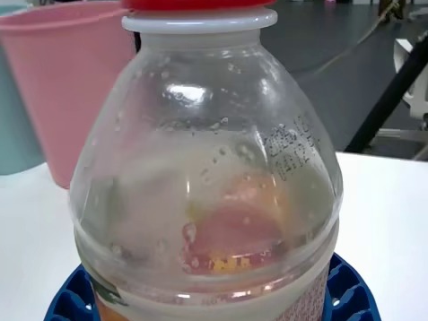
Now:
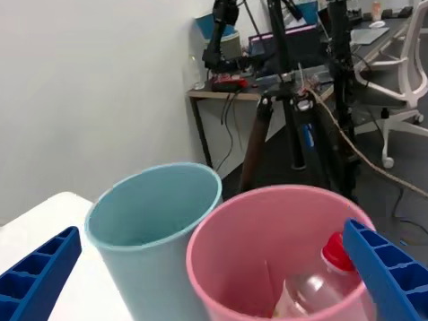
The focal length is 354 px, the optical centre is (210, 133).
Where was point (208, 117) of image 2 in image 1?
hidden
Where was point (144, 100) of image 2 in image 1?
out of view
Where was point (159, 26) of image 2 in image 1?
out of view
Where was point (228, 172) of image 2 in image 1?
hidden
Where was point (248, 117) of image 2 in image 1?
hidden
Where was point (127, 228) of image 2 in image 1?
out of view
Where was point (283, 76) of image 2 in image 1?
out of view
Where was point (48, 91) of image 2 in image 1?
out of view
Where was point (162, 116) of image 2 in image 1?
out of view
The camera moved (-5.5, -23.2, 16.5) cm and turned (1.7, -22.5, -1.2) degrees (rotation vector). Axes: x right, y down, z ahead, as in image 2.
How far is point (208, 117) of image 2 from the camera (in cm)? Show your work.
In image 1: hidden, so can't triangulate
Estimated depth ≈ 213.9 cm
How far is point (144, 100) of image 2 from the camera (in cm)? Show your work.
In image 1: out of view, so can't triangulate
Estimated depth ≈ 177.3 cm
